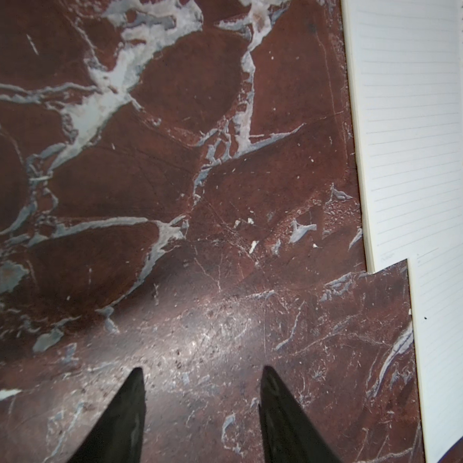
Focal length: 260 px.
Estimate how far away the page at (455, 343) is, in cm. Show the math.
Actual size ~ 19.6 cm
Edges: (450, 245), (460, 437)
Size in pixels = sqrt((460 - 450)**2 + (437 - 245)**2) = 192 px
Depth = focal length * actual size / size in pixels = 260 * 19.6 / 192 = 26.5 cm
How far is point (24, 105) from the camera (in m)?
0.112
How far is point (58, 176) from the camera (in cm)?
11.8
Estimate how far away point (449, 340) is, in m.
0.257
